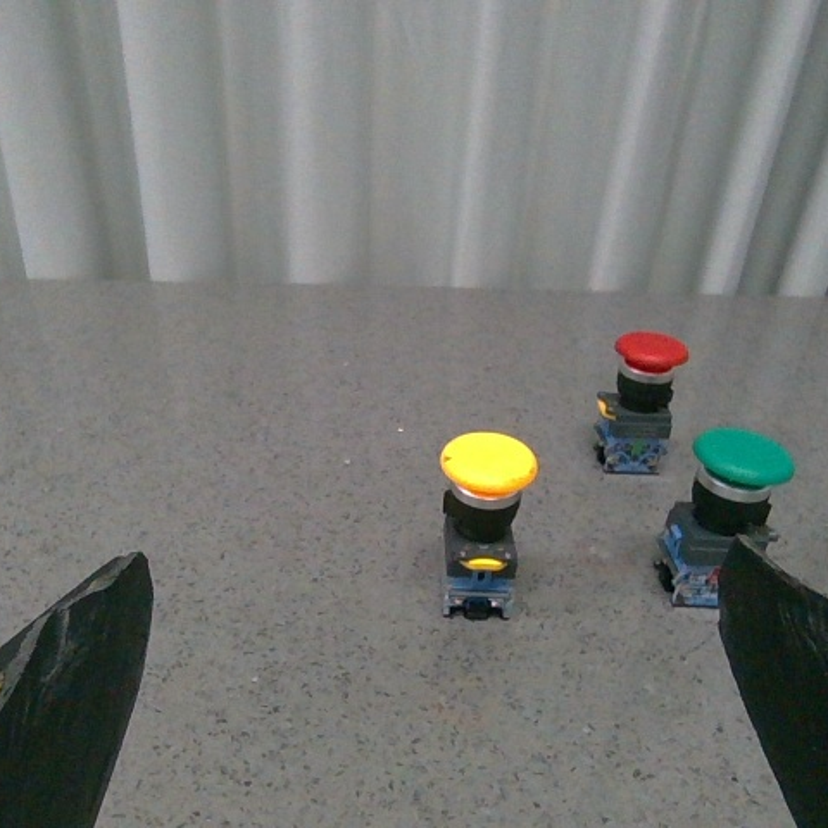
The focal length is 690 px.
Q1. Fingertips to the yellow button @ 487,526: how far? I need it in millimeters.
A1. 179

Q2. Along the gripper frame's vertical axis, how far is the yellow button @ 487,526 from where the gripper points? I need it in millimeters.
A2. 103 down

